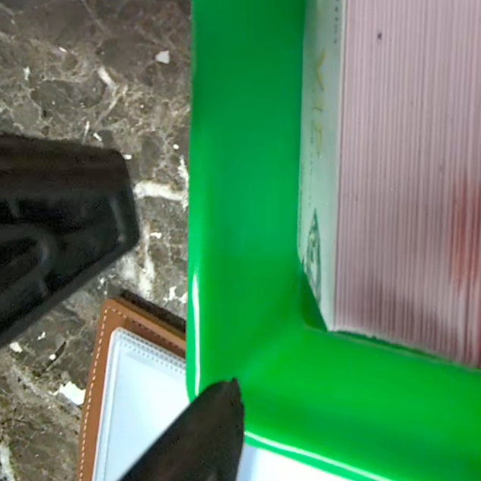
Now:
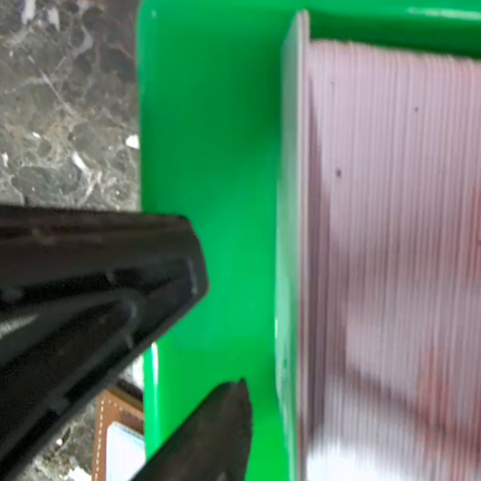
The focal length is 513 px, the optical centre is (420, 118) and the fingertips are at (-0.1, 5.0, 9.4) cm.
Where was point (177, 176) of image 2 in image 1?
[222, 77]
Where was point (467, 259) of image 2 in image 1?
out of view
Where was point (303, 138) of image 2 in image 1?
[346, 11]
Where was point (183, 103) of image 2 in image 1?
[230, 5]
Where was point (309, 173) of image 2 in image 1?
[352, 40]
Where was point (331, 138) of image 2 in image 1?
[372, 6]
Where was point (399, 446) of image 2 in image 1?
[433, 274]
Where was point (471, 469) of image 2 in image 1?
out of view
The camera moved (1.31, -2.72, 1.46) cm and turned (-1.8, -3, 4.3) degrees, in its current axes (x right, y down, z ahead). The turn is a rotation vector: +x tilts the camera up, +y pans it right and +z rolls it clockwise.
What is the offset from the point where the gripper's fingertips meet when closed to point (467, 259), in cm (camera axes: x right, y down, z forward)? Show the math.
In image 1: out of view, so can't triangulate
Depth by eye ≈ 8.6 cm
Right of the camera ≈ 0.8 cm
Down from the camera ≈ 2.2 cm
From the fingertips = (right, down, depth) - fingertips = (0.8, 2.2, 8.6) - (-0.1, 5.0, 9.4) = (0.9, -2.8, -0.8) cm
Would closing now pinch that exact spot? no
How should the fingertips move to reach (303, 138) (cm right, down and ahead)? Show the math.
In image 1: (346, 11)
Lens distortion: small
Corrected for the turn = (346, 11) rotated by (1.8, 3, -4.3) degrees = (364, 0)
Shift in y = 0 - 138 = -138 px
Pixels from centre = 0 - 118 = -118 px
Depth = (focal length · move down - pixels from centre · move ahead) / shift = (513 · (-2.72) - (-118) · 1.46) / (-138) = (-1395.36 - (-172.28)) / (-138) = -1223.08 / (-138) = 8.9 cm
Right of the camera = (x - centre x) · depth / focal length = (303 - 420) · 8.9 / 513 = -2.0 cm
Down from the camera = (y - centre y) · depth / focal length = (138 - 118) · 8.9 / 513 = 0.3 cm
From the fingertips = (right, down, depth) - fingertips = (-2.0, 0.3, 8.9) - (-0.1, 5.0, 9.4) = (-1.9, -4.7, -0.5) cm
Would closing now pinch that exact spot? no
